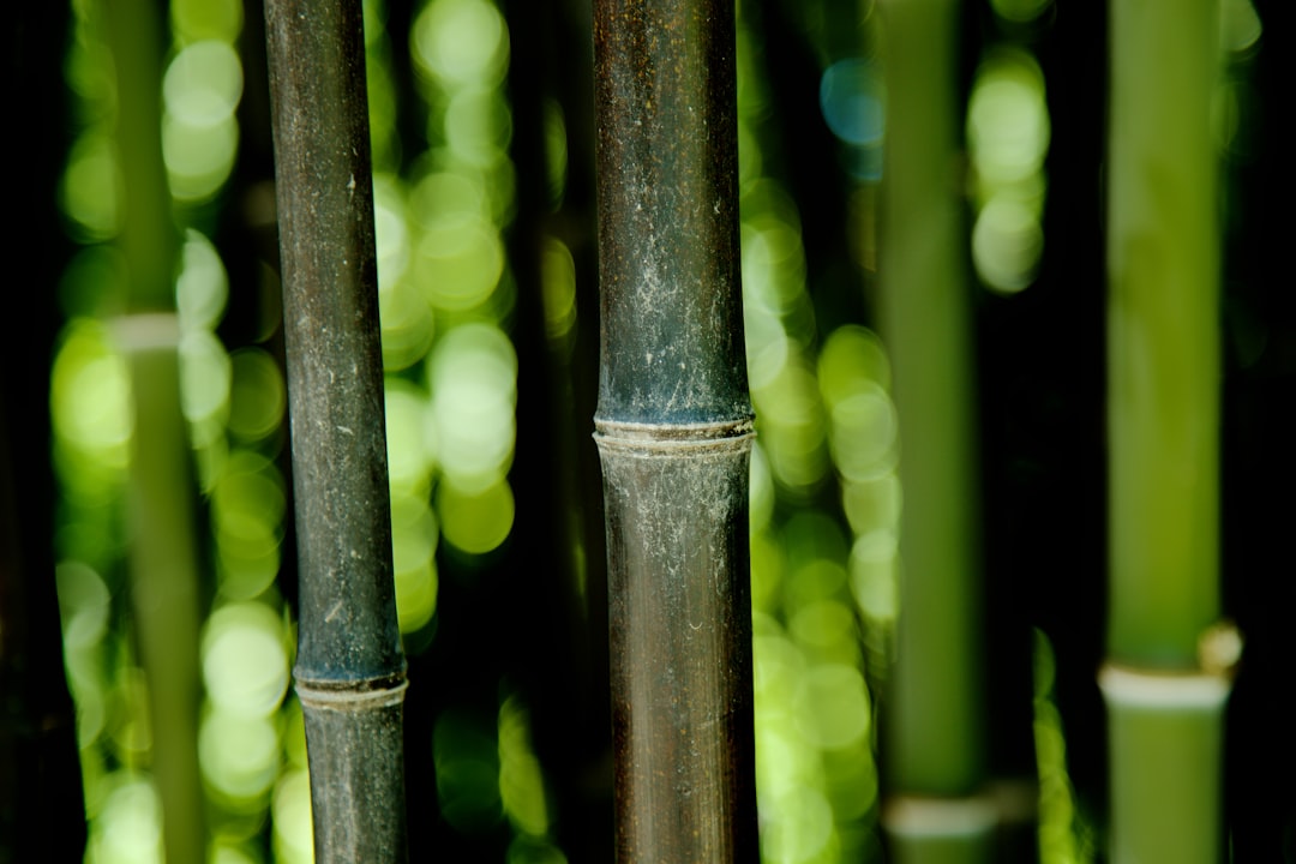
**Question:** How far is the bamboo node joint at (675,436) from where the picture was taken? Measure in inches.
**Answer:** around 12.4 in

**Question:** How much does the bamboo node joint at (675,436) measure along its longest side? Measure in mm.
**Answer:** around 33 mm

